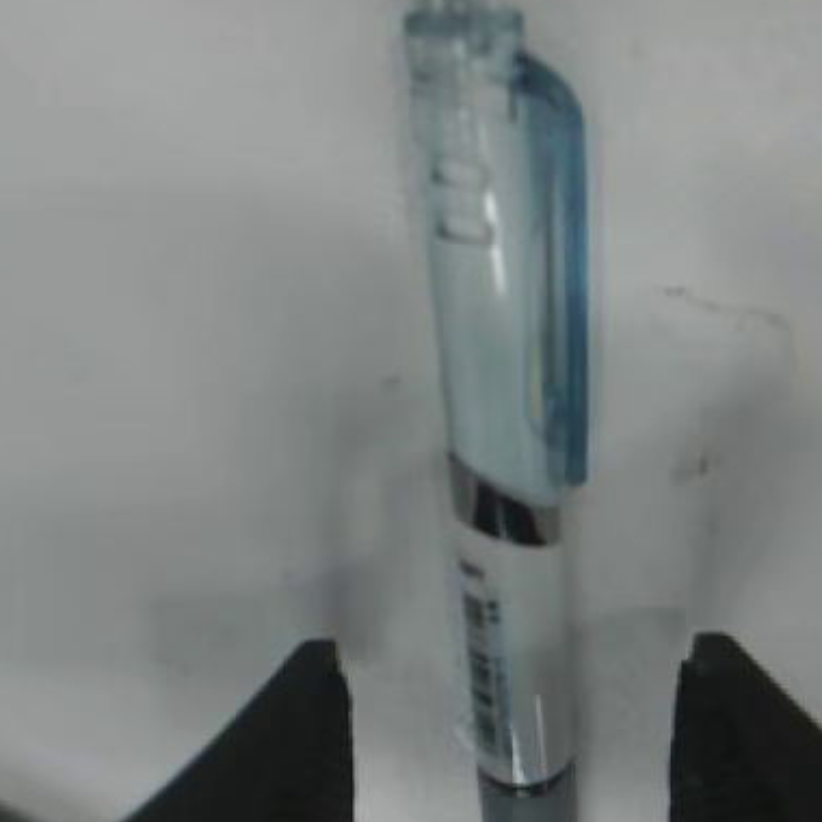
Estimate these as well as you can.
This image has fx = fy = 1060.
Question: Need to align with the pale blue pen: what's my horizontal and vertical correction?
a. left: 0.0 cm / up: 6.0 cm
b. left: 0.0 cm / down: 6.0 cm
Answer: a

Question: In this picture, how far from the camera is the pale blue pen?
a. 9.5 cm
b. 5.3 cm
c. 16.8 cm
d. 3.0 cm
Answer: a

